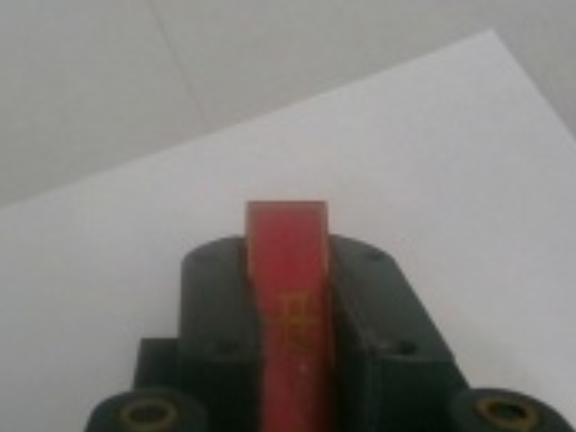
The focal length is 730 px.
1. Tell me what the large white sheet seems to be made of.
The large white sheet seems to be made of paper.
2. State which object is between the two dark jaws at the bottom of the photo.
A narrow red piece with a gold-coloured mark on it is between the dark jaws.
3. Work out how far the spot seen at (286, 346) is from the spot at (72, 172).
approx. 7.7cm
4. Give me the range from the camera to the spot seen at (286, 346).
approx. 9.2cm
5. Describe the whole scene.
A dark gripper at the bottom of the photo has a narrow red piece with a gold-coloured mark between its jaws. Behind it, a plain white sheet lies on a pale grey surface, with one of its corners showing at the upper right. The picture is slightly blurry, and nothing else is lying on the sheet in view.
